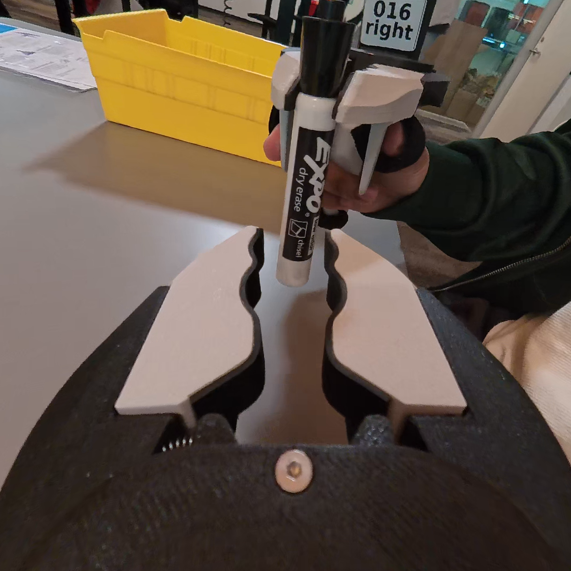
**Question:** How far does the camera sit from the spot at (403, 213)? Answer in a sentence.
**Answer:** In this image, the depth of the spot at (403, 213) is roughly 286 millimeters.

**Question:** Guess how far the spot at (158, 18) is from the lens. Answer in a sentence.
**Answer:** The distance between the camera and the spot at (158, 18) comes out to 433 millimeters.

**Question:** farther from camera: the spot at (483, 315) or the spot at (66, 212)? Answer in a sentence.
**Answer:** When the spot at (483, 315) and the spot at (66, 212) are compared by camera distance, the farther is the spot at (483, 315).

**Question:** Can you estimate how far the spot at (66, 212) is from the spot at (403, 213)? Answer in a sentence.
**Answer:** Going straight from the spot at (403, 213) to the spot at (66, 212) covers 290 millimeters.

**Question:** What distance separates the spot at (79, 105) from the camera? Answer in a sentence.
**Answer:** The range from the camera to the spot at (79, 105) is 400 millimeters.

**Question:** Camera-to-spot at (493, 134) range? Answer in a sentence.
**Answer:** The depth at the spot at (493, 134) is 3102 millimeters.

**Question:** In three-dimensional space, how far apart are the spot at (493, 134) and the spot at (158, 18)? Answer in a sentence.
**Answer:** The Euclidean distance from the spot at (493, 134) to the spot at (158, 18) measures 3777 millimeters.

